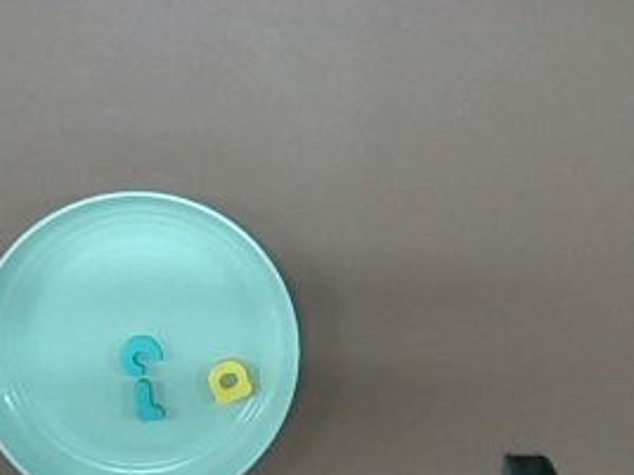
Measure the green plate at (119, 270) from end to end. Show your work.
Physical span ≈ 19.8 cm
Opposite edges: (19, 468), (250, 237)
Span in pixels = √((250 − 19)² + (468 − 237)²) = 327 px
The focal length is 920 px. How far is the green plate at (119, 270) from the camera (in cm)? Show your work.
Distance = focal length × physical span / span in pixels = 920 × 19.8 / 327 = 55.7 cm
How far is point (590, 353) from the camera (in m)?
0.594
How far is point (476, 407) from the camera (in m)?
0.591
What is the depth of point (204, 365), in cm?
57.7
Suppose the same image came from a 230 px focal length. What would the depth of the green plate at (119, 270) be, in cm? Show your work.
Distance = focal length × physical span / span in pixels = 230 × 19.8 / 327 = 13.9 cm
